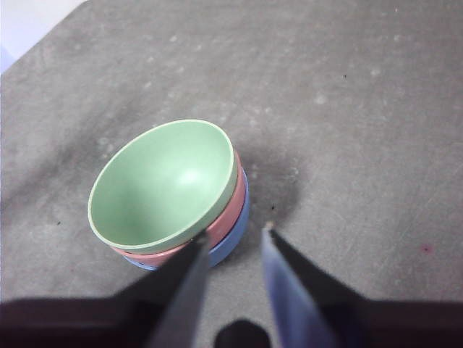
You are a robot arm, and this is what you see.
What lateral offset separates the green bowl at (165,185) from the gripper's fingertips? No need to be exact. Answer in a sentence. Compared with the fingertips, the green bowl at (165,185) sits off to the side by 84 mm to the left.
